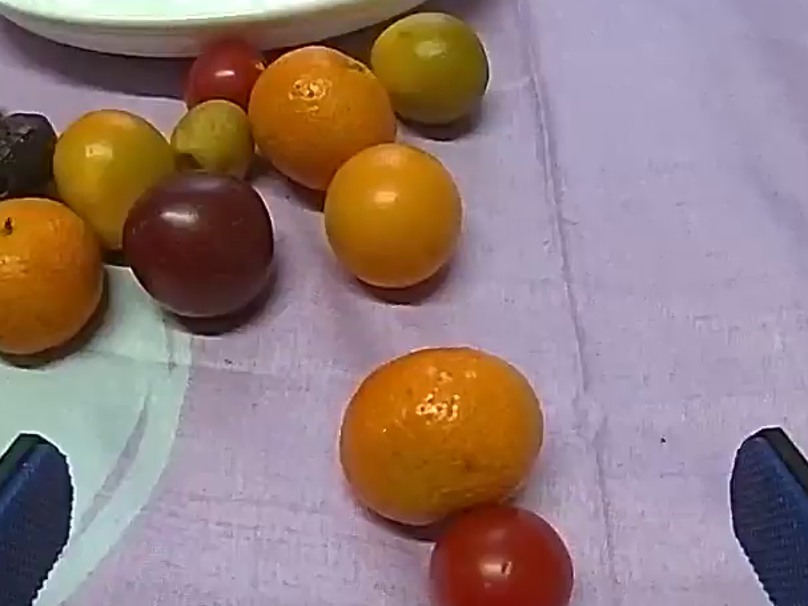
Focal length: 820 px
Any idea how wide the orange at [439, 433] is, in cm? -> ~4.2 cm
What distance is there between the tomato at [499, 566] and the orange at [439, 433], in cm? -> ~2.9 cm
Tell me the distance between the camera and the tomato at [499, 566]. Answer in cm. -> ~14.6 cm
